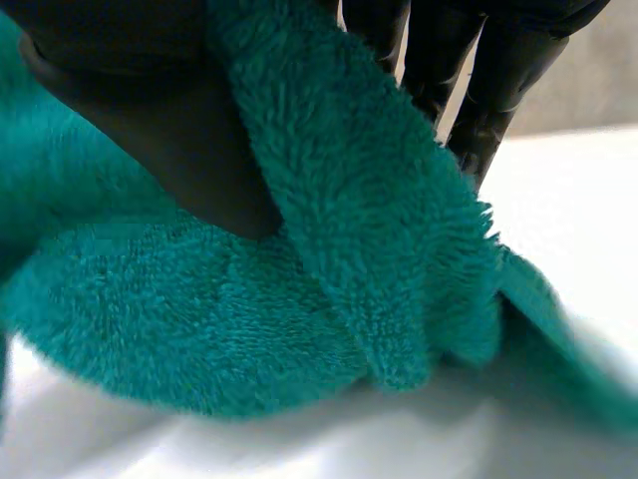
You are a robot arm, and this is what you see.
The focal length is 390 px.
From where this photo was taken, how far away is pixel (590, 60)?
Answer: 20.3 in
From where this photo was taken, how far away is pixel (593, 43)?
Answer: 19.9 in
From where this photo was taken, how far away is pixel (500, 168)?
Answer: 18.5 in
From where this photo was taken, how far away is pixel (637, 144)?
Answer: 17.4 in
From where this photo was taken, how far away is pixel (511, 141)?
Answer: 23.1 in
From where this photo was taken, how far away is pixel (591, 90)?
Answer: 20.8 in
